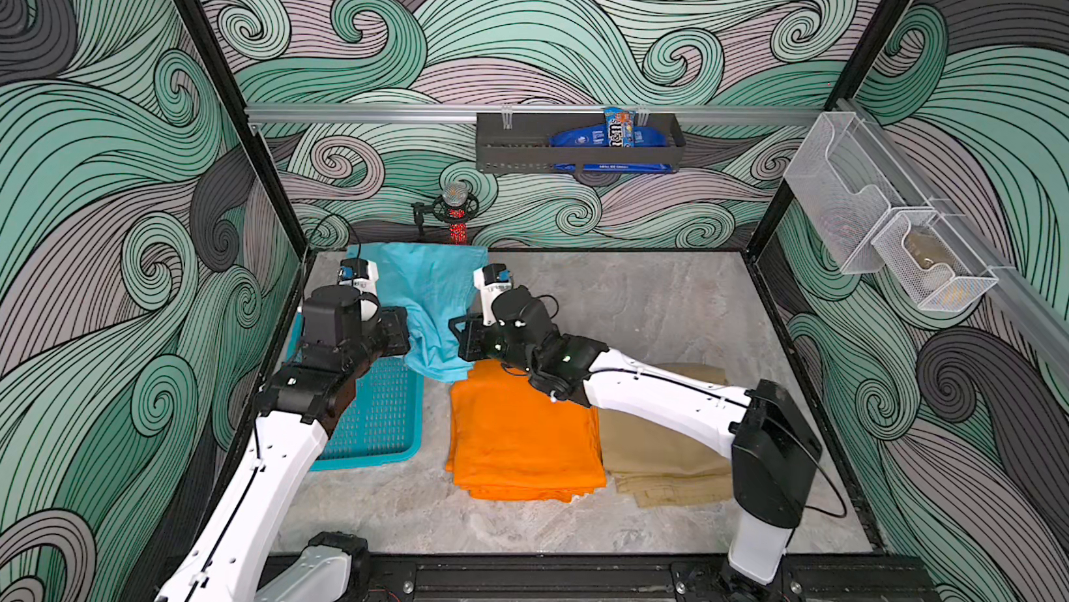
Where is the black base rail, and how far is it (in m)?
(391, 586), 0.740 m
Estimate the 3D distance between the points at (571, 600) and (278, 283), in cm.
93.3
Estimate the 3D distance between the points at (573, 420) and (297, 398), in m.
0.53
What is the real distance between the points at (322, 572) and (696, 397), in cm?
49.6
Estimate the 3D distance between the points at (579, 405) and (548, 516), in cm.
32.1
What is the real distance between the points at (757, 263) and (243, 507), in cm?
127.1
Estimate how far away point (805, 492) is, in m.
0.48
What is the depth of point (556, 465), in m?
0.84
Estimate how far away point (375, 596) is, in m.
0.73
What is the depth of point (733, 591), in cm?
64.9
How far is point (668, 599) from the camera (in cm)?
75.0
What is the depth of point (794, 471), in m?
0.48
